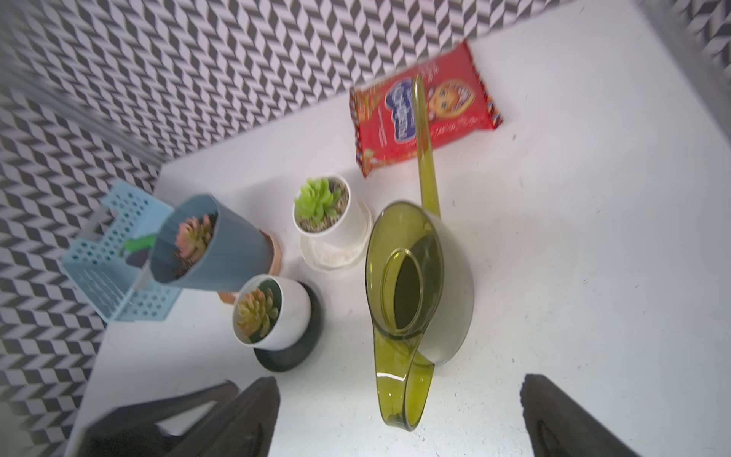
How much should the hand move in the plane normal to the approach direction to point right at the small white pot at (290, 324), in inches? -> Shift 4.9 inches left and 6.8 inches down.
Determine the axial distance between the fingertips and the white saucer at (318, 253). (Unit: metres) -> That'd be 0.293 metres.
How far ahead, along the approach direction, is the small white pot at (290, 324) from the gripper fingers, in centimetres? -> Close to 20.4 centimetres.
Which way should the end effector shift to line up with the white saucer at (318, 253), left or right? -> Left, I think.
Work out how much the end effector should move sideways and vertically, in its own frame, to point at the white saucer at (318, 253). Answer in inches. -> Move the gripper 3.9 inches left and 4.6 inches down.
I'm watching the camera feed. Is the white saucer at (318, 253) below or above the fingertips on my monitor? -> In the photo, the white saucer at (318, 253) is above the fingertips.
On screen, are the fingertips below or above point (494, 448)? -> The fingertips appear above point (494, 448) in the photo.
